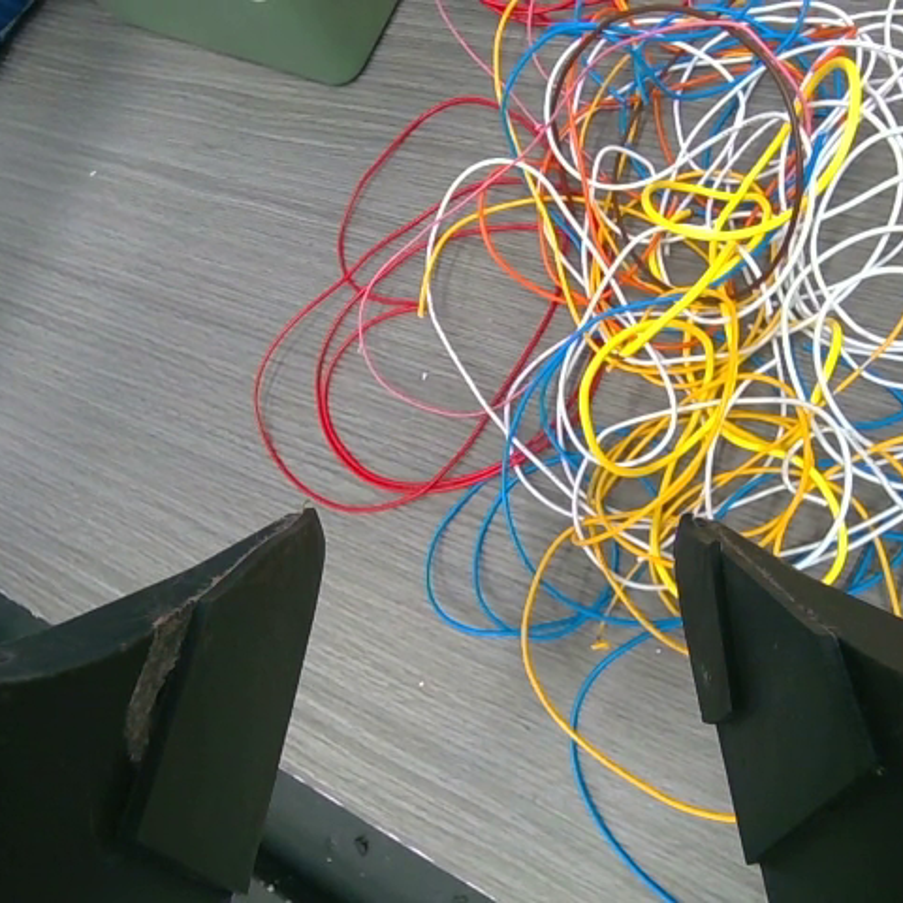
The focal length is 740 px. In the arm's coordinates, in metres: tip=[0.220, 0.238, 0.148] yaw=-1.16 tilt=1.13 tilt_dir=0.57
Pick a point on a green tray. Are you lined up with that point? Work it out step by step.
Green tray: pixel (311, 38)
Spot straight below the gripper: (614, 575)
Error right in the picture ≈ -0.121 m
Error up in the picture ≈ 0.231 m
Picture right, in the arm's axes = (cos(yaw), sin(yaw)) = (cos(-1.16), sin(-1.16)) = (0.399, -0.917)
Picture up, in the arm's axes = (-sin(yaw), cos(yaw)) = (0.917, 0.399)
Move = error right * picture right + error up * picture up = -0.121 * (0.399, -0.917) + 0.231 * (0.917, 0.399) = (0.164, 0.203) m
Target = tip + move = (0.220, 0.238) + (0.164, 0.203) = (0.384, 0.441) m
Distance to move = sqrt(0.164^2 + 0.203^2) = 0.261 m
Lined up (within 0.02 m)? 0.261 >= 0.02, so no
